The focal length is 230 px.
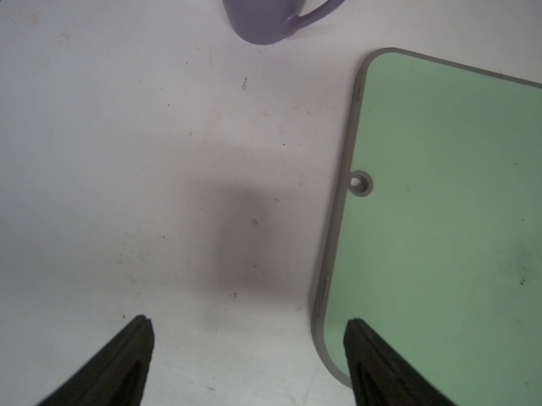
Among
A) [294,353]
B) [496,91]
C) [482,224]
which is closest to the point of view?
[294,353]

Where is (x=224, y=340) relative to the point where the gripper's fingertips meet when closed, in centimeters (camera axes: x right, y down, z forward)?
(-2.2, 3.4, 5.0)

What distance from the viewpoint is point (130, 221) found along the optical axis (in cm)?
15.6

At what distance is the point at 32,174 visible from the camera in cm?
15.7

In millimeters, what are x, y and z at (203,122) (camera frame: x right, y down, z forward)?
(-54, -60, 177)

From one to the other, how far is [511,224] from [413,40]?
0.159m

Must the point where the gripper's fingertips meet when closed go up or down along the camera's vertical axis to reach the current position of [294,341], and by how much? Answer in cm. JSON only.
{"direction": "down", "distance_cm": 3.4}

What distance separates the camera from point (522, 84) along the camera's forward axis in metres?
0.199

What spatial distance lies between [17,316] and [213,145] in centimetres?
16.9

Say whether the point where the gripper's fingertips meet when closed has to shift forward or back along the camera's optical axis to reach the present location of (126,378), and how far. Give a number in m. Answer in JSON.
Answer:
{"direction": "back", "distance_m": 0.020}

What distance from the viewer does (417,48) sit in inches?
8.21

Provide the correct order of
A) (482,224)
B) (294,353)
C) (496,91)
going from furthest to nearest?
1. (496,91)
2. (482,224)
3. (294,353)

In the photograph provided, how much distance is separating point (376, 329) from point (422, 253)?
56mm

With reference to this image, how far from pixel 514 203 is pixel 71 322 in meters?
0.311

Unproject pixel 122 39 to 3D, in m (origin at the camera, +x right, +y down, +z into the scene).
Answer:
(-0.132, -0.136, 0.188)

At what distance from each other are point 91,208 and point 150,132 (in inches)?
2.71

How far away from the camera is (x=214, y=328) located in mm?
146

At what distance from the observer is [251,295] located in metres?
0.153

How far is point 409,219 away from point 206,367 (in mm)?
162

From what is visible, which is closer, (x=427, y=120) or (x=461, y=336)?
(x=461, y=336)

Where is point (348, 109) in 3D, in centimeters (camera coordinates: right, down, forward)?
(6.1, -7.1, 19.0)

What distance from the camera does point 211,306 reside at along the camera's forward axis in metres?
0.149

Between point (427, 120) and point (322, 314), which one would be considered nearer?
point (322, 314)

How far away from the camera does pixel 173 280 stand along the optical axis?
0.492 ft

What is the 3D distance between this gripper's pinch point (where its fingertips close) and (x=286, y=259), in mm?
68

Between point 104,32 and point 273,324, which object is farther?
point 104,32

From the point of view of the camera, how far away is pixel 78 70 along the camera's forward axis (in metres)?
0.179
